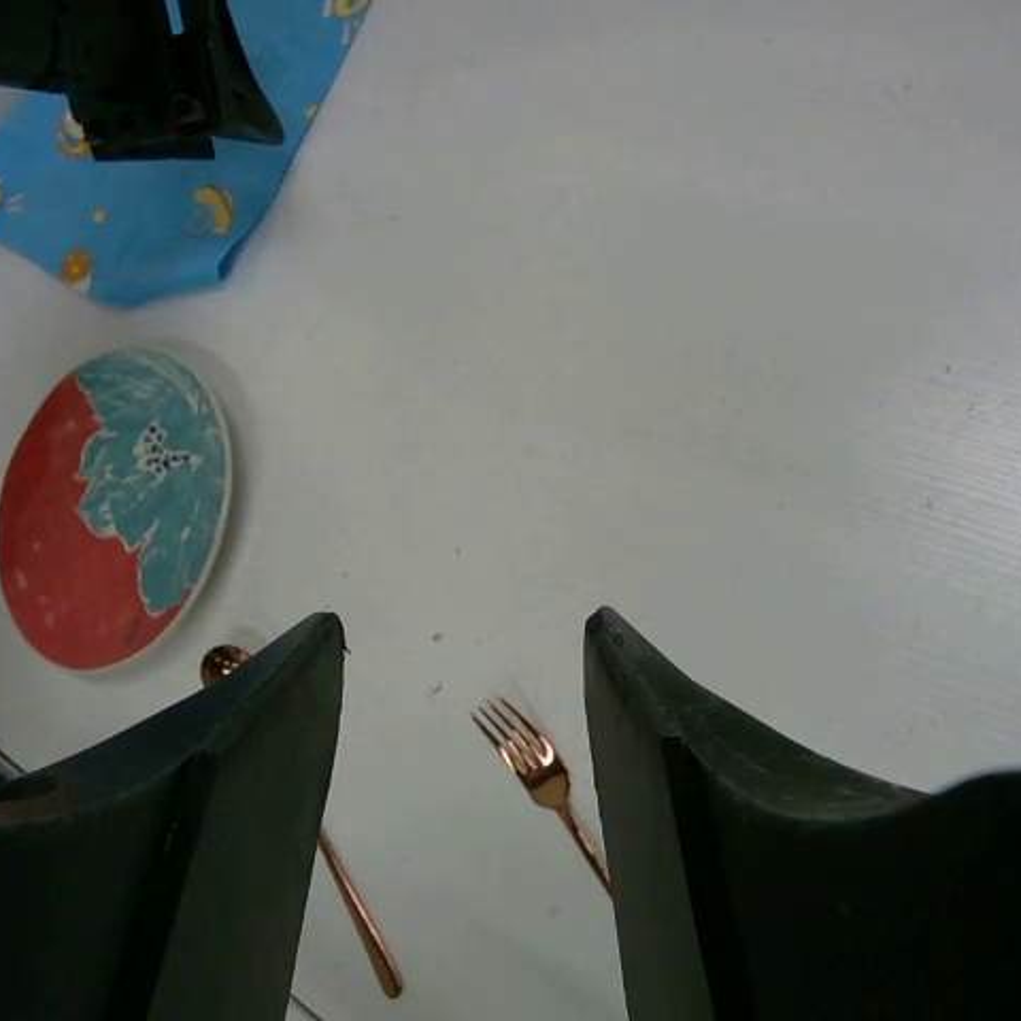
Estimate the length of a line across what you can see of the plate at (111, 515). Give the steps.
Actual size ≈ 21.1 cm
Opposite edges: (72, 669), (151, 351)
Size in pixels = √((151 - 72)² + (669 - 351)²) = 328 px
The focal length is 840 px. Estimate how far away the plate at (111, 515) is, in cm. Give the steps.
Depth = focal length × actual size / size in pixels = 840 × 21.1 / 328 = 54.0 cm
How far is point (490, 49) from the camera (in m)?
0.495
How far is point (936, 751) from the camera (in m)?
0.331
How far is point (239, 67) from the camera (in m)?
0.449
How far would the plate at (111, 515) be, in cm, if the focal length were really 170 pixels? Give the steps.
Depth = focal length × actual size / size in pixels = 170 × 21.1 / 328 = 10.9 cm
